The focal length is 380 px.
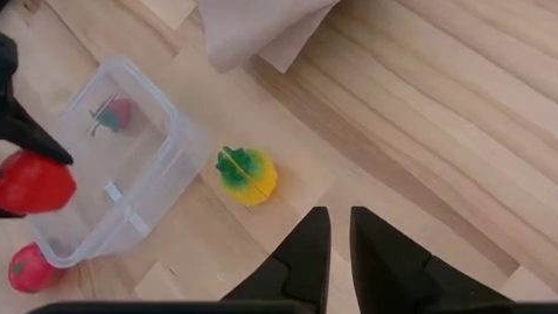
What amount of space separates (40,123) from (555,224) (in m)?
0.575

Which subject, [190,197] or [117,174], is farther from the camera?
[117,174]

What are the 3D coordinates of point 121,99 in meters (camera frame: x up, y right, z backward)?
(0.060, -0.163, -0.407)

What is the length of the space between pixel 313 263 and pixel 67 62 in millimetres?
549

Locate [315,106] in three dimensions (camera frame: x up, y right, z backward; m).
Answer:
(0.048, 0.036, -0.361)

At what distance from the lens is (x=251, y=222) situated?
36.1 cm

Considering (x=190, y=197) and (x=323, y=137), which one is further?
(x=190, y=197)

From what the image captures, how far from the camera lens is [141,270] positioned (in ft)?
1.307

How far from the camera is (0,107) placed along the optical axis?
0.907 ft

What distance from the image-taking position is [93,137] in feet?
1.406

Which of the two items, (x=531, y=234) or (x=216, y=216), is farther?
(x=216, y=216)

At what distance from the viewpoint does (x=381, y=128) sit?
33.1 centimetres

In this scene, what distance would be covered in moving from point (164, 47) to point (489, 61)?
34.9 centimetres

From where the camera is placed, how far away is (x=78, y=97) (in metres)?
0.361

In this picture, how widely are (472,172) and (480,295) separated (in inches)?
10.50

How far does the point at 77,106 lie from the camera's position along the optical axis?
36.8 cm

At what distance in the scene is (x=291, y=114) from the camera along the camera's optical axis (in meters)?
0.369

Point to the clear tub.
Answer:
(113, 182)
